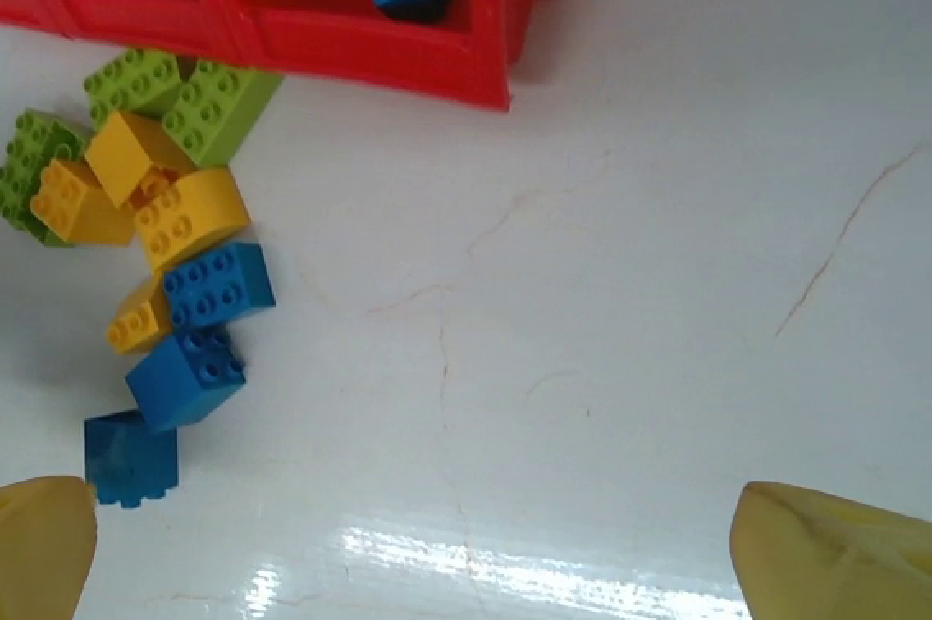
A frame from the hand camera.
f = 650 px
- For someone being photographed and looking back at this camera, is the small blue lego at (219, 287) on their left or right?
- Right
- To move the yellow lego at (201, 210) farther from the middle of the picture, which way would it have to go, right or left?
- Left
